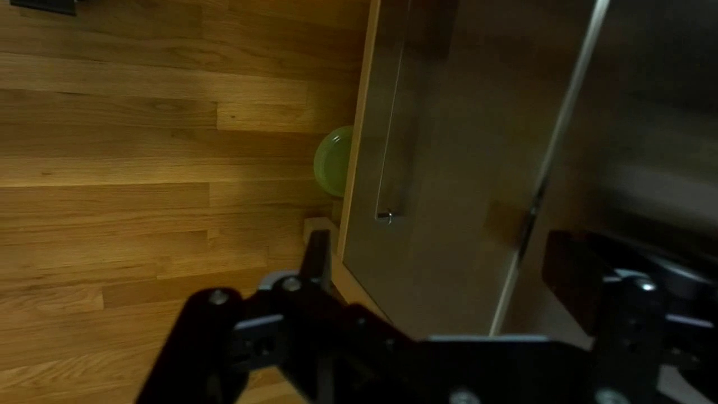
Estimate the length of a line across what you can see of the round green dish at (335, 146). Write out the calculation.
Physical size ≈ 15.1 cm
Edges: (327, 191), (335, 129)
Size in pixels = √((335 - 327)² + (191 - 129)²) = 63 px
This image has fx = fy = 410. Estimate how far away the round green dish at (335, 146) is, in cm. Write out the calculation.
Distance = focal length × physical size / size in pixels = 410 × 15.1 / 63 = 98.3 cm
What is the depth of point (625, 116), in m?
0.324
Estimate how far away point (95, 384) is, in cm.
93.2
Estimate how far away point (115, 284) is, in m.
0.864
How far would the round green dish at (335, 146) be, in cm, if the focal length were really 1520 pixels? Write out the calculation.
Distance = focal length × physical size / size in pixels = 1520 × 15.1 / 63 = 364.3 cm
